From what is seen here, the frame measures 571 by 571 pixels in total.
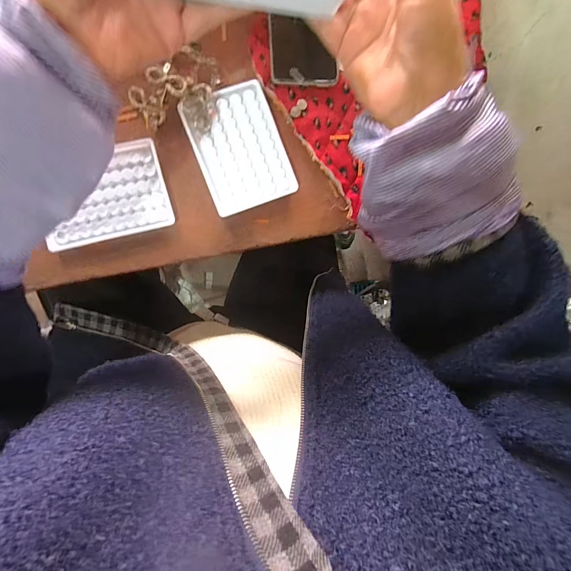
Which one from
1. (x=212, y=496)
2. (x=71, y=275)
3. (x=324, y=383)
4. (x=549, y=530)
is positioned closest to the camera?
(x=549, y=530)

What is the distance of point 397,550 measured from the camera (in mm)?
183

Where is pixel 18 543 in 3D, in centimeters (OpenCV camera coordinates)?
(-11.0, 10.6, 13.7)

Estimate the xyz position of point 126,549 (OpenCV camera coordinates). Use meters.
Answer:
(-0.079, 0.132, 0.165)

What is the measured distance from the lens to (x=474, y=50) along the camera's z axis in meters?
0.400

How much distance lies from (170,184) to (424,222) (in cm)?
27.1

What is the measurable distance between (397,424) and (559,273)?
0.546ft

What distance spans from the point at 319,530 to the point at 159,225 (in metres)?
0.317

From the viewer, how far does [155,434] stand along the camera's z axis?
0.217 metres

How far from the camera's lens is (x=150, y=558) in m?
0.167

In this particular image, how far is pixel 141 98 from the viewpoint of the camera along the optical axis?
0.361 m

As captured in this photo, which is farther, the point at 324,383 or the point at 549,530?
the point at 324,383

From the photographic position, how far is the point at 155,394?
247 mm

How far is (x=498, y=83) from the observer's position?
0.390 m

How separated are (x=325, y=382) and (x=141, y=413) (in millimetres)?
146

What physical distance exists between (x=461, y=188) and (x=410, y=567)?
227 mm

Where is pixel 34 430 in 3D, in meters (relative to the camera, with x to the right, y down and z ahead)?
(-0.140, 0.081, 0.186)

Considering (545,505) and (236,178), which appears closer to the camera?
(545,505)

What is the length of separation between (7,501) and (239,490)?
0.395ft

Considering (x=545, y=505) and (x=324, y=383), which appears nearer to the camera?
(x=545, y=505)

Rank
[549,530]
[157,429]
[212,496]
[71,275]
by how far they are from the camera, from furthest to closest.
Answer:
1. [71,275]
2. [157,429]
3. [212,496]
4. [549,530]

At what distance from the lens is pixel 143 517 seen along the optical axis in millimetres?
179

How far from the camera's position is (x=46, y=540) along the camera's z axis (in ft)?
0.472
